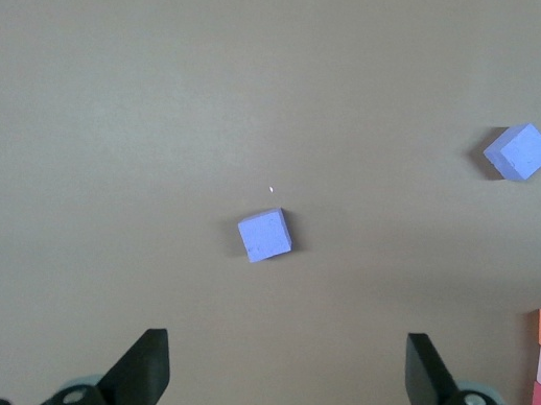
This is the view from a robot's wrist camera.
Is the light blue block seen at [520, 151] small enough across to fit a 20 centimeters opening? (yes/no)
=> yes
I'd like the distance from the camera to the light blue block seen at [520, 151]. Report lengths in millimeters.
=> The distance between the lens and the light blue block seen at [520, 151] is 578 millimeters.
